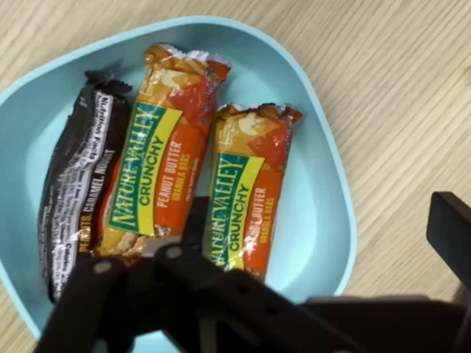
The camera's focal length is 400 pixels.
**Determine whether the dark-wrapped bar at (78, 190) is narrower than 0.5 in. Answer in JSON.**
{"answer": false}

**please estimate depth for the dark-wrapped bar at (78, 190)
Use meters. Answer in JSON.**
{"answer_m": 0.21}

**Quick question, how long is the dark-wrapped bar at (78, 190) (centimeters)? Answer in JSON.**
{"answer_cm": 12}

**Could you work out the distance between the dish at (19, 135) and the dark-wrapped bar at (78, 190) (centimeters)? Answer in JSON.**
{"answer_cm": 4}

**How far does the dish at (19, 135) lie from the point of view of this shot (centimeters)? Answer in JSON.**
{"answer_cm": 21}

